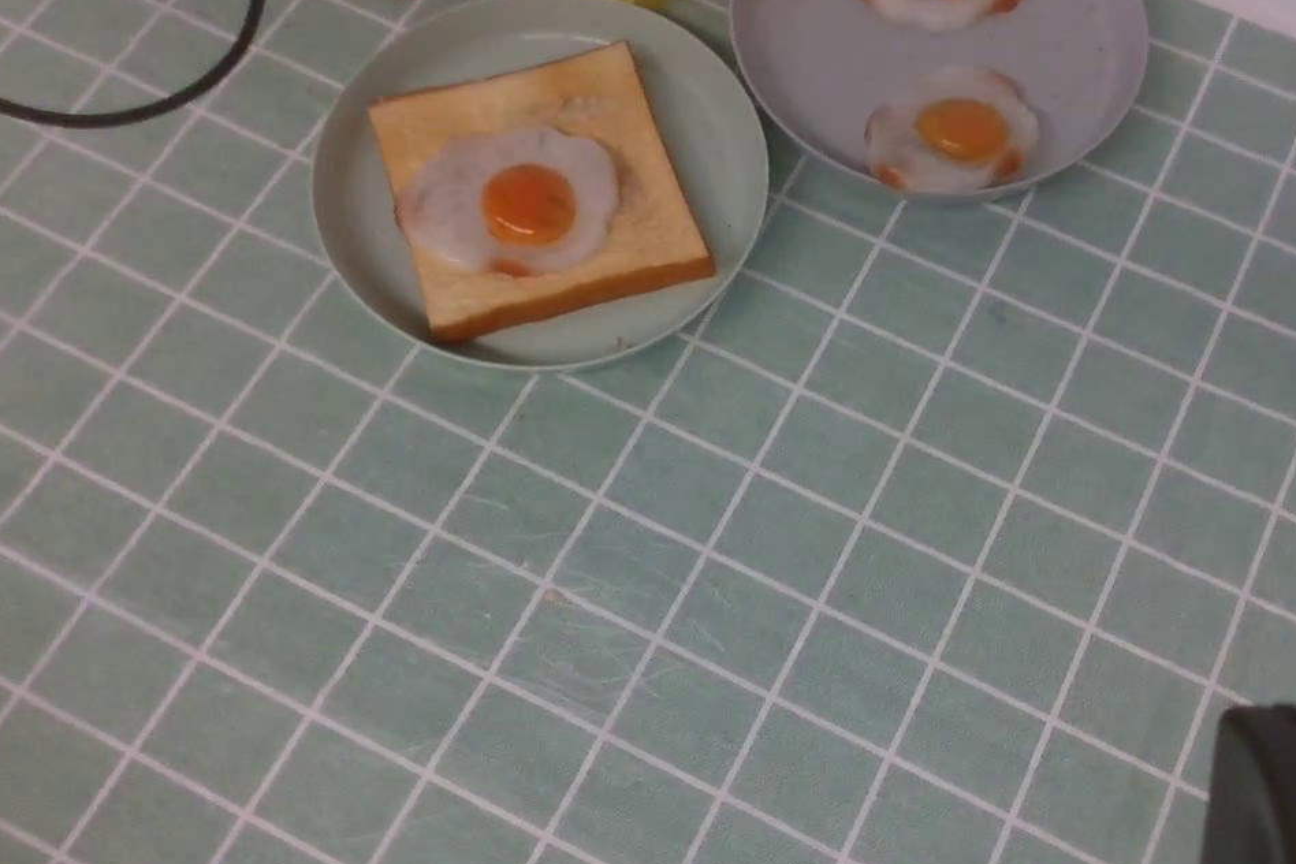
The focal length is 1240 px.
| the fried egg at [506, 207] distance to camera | 50.7 centimeters. |
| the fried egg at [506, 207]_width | 9.0 centimeters. |
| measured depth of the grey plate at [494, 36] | 57.2 centimeters. |
